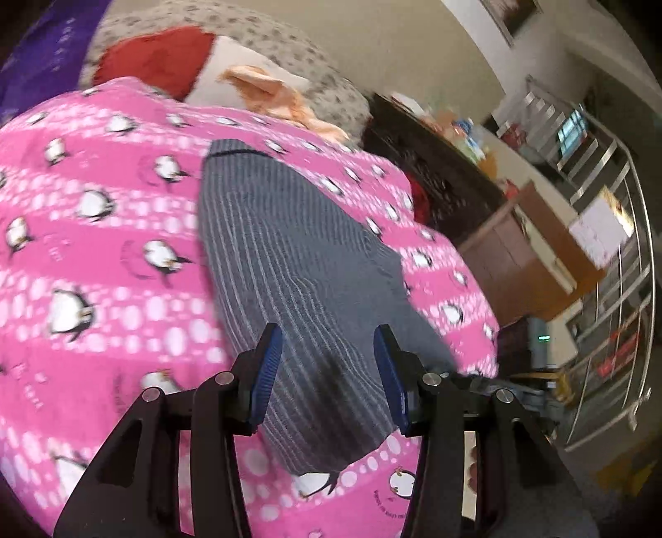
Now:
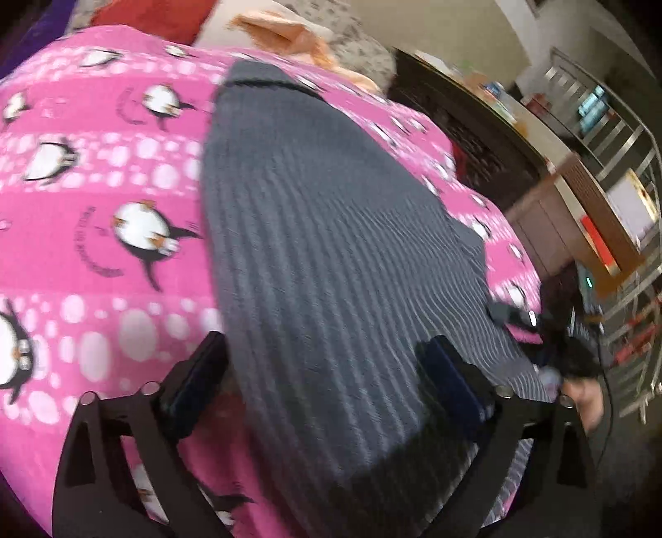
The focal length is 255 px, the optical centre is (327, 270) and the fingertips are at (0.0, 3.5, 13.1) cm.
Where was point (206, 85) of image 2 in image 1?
[198, 158]
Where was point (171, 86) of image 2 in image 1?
[174, 157]
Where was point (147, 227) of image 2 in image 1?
[164, 255]
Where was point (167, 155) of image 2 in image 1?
[173, 211]
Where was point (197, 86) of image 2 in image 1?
[191, 159]
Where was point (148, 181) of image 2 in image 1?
[162, 227]
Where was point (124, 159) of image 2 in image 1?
[146, 211]
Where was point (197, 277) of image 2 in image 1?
[192, 283]
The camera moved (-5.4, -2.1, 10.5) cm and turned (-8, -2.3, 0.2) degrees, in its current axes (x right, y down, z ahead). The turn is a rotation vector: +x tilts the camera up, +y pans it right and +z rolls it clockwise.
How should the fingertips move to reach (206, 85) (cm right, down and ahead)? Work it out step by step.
In image 1: (198, 158)
Lens distortion: too large to triangulate
Depth by eye ~ 17.2 cm
Right of the camera ~ -11.3 cm
Down from the camera ~ -17.3 cm
From the fingertips = (right, down, depth) - fingertips = (-11.3, -17.3, 17.2) - (0.0, 3.5, 13.1) = (-11.3, -20.8, 4.1) cm
Between the fingers? no
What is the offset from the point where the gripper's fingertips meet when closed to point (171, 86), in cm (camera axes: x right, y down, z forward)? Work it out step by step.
In image 1: (174, 157)
Lens distortion: too large to triangulate
Depth by eye ~ 15.4 cm
Right of the camera ~ -14.3 cm
Down from the camera ~ -16.9 cm
From the fingertips = (right, down, depth) - fingertips = (-14.3, -16.9, 15.4) - (0.0, 3.5, 13.1) = (-14.3, -20.4, 2.3) cm
Between the fingers? no
